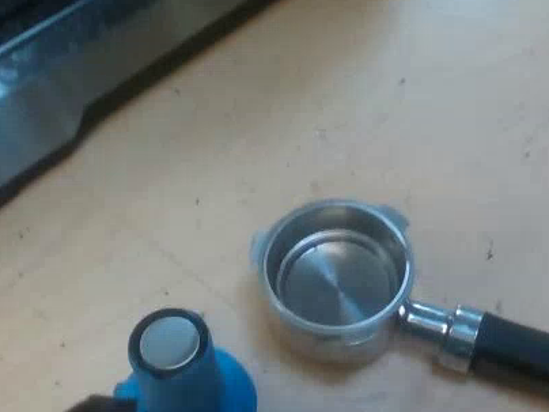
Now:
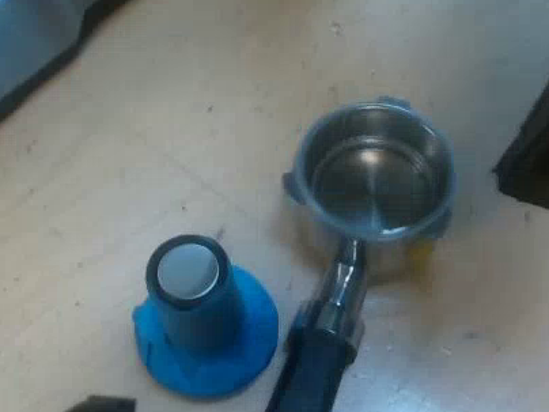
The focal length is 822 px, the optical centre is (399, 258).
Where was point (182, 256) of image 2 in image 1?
[165, 327]
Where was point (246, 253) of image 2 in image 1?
[226, 336]
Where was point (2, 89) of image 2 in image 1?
[0, 178]
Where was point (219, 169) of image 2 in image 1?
[203, 257]
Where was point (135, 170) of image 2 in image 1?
[122, 257]
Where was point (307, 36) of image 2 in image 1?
[293, 138]
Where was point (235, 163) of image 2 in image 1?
[219, 252]
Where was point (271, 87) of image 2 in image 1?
[256, 183]
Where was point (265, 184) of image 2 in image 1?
[247, 272]
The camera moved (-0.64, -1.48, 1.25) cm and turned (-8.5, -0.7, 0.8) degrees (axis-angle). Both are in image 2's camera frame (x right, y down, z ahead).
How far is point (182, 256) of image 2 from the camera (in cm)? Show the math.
Match in image 1: (165, 327)
Lens distortion: small
Without the rotation = (165, 327) rotated by (8.5, 0.7, -0.8) degrees = (176, 208)
Parallax in y = 208 - 256 = -48 px
Pixels from centre = 208 - 258 = -50 px
Depth = (focal length × move down - pixels from centre × move ahead) / parallax = (822 × (-1.48) - (-50) × 1.25) / (-48) = (-1216.56 - (-62.5)) / (-48) = -1154.06 / (-48) = 24.0 cm
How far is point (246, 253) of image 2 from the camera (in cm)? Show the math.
Match in image 1: (226, 336)
Lens distortion: small
Without the rotation = (226, 336) rotated by (8.5, 0.7, -0.8) degrees = (237, 216)
Parallax in y = 216 - 253 = -37 px
Pixels from centre = 216 - 258 = -42 px
Depth = (focal length × move down - pixels from centre × move ahead) / parallax = (822 × (-1.48) - (-42) × 1.25) / (-37) = (-1216.56 - (-52.5)) / (-37) = -1164.06 / (-37) = 31.5 cm
